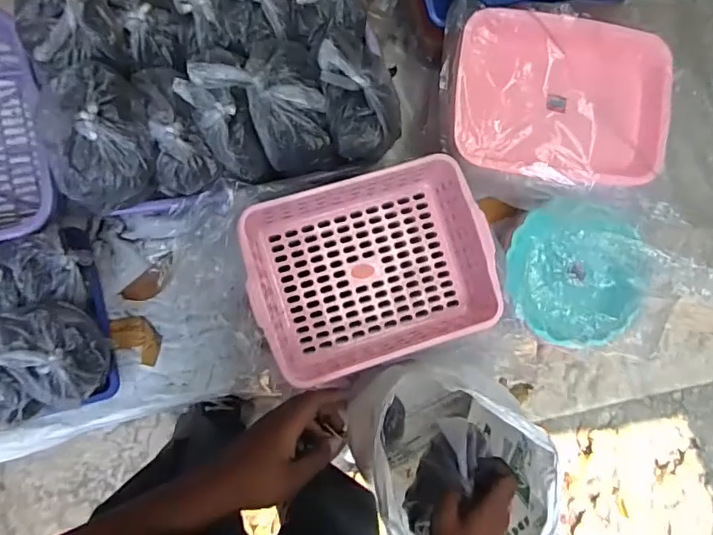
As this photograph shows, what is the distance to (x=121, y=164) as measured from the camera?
0.65 metres

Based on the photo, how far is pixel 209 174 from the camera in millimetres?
687

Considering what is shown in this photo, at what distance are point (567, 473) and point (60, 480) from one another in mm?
1210

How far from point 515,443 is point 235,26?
2.699 feet

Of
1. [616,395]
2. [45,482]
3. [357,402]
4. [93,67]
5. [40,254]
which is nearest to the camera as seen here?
[93,67]

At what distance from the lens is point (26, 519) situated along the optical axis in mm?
1167

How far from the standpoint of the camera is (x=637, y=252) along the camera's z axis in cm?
76.3

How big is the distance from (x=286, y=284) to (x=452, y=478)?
0.34 meters

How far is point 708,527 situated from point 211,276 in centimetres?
149.9

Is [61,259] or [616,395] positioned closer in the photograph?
[61,259]

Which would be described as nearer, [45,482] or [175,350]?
[175,350]

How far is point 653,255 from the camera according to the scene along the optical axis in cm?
74.3

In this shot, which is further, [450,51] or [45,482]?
[45,482]

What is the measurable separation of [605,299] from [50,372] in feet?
2.64

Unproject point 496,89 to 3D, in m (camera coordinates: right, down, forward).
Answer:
(0.189, -0.239, 0.718)

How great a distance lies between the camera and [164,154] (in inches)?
26.15

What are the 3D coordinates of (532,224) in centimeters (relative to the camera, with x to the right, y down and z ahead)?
(27.0, -6.5, 81.4)

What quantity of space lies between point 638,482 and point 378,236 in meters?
1.13

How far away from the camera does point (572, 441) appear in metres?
1.37

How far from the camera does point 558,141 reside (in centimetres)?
71.8

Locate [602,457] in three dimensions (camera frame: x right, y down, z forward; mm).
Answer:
(643, 494, 1386)

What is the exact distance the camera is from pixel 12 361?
669mm

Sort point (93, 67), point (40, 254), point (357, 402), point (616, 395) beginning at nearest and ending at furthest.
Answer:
1. point (93, 67)
2. point (40, 254)
3. point (357, 402)
4. point (616, 395)
